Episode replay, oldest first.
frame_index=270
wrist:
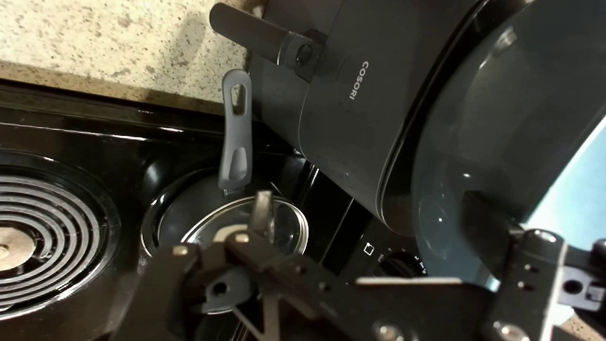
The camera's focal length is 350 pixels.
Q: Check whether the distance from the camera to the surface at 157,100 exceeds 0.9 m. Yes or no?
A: No
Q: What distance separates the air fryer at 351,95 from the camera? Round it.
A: 0.32 m
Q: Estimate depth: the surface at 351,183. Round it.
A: 0.34 m
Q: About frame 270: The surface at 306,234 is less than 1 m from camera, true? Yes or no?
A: Yes
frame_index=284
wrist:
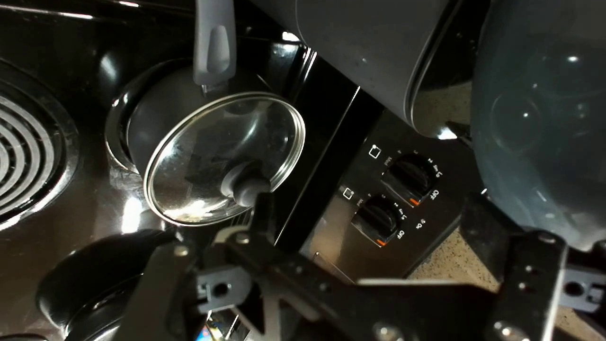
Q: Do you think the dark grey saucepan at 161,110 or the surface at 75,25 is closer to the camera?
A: The surface at 75,25
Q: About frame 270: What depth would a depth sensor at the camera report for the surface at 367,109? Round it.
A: 0.31 m
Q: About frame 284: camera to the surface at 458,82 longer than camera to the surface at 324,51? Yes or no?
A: No
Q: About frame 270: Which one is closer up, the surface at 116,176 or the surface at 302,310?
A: The surface at 302,310
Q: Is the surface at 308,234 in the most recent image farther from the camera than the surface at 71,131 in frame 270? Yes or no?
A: Yes
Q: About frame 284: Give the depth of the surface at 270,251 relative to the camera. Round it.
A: 0.11 m
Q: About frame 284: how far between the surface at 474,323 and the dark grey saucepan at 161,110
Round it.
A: 0.34 m
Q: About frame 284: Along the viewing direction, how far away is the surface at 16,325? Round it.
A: 0.54 m
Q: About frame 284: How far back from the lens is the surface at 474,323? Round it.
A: 0.08 m
